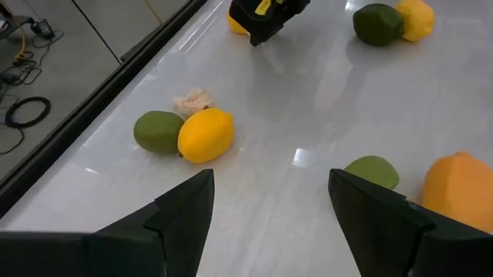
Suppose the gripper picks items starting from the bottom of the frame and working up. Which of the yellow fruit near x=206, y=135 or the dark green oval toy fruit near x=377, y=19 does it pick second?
The dark green oval toy fruit.
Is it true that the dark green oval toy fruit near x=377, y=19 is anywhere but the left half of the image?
Yes.
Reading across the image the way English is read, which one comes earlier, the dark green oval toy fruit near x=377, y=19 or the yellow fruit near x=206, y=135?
The yellow fruit.
